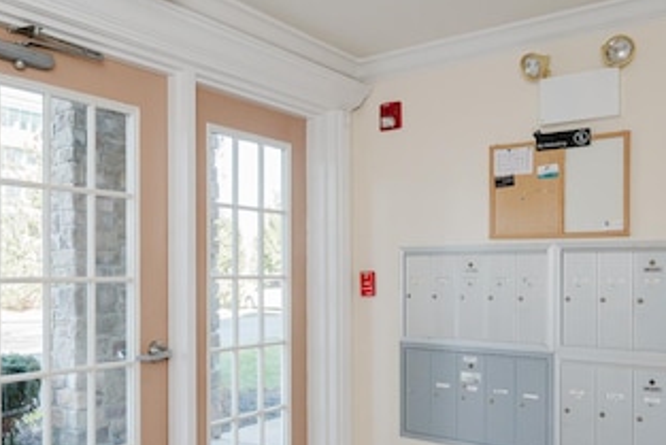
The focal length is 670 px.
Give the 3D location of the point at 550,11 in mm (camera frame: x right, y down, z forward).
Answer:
(936, -913, 3101)

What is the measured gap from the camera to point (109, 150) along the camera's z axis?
248 cm

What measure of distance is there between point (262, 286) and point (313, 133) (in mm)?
878

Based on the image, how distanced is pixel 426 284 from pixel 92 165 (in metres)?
1.78

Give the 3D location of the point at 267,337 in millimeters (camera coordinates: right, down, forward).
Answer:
(-328, 564, 3239)

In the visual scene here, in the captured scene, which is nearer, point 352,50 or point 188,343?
point 188,343

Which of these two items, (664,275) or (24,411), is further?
(664,275)

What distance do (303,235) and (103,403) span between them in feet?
4.71

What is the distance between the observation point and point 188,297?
2.69 metres

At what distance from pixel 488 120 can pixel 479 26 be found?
1.41ft

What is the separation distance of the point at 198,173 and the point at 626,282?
1867 mm

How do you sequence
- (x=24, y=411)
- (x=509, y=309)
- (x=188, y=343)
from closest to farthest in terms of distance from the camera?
1. (x=24, y=411)
2. (x=188, y=343)
3. (x=509, y=309)

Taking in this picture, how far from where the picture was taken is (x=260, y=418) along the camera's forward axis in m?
3.16

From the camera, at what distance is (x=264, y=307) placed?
10.6ft

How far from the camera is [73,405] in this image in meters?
2.28

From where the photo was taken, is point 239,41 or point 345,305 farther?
point 345,305

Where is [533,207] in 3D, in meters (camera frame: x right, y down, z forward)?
(0.90, -0.06, 3.16)

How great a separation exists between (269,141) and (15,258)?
57.1 inches

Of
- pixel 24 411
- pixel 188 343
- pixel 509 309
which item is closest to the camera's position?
pixel 24 411

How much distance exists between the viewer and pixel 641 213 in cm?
294

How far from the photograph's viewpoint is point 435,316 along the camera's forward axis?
3.41m

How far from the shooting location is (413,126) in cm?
355

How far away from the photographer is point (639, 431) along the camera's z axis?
9.43 feet
